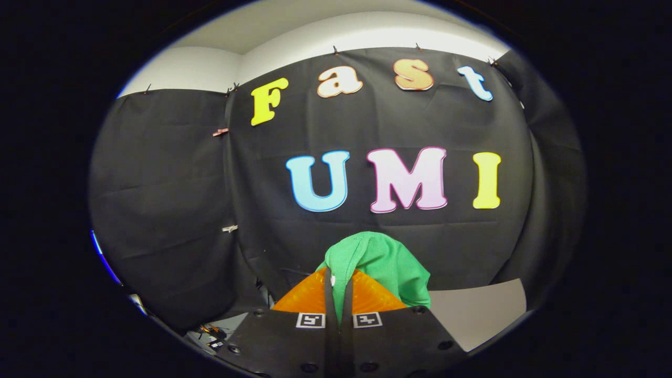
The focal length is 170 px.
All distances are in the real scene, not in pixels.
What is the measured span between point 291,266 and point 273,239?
8.51 inches

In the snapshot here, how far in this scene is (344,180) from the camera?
762 millimetres

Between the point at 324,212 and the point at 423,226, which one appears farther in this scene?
the point at 324,212

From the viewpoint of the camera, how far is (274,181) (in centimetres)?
85.6

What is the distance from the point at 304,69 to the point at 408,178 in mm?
903

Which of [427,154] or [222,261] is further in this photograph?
[222,261]

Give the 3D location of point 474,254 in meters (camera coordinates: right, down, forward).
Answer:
(0.684, 0.338, 0.624)

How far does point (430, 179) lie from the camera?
663 millimetres

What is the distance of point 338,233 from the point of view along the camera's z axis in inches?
31.75

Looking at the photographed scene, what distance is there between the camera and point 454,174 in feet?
2.065

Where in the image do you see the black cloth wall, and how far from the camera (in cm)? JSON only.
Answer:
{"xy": [354, 222], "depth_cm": 77.8}

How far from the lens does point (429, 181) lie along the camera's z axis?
2.185ft

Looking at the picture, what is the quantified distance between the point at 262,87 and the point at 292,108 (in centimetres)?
35.4

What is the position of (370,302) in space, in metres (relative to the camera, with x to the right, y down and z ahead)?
(0.018, 0.072, 0.082)

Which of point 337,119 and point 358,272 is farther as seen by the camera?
point 337,119

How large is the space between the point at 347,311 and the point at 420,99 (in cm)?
87.3

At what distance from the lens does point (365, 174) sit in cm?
73.3

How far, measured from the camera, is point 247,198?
92.7cm
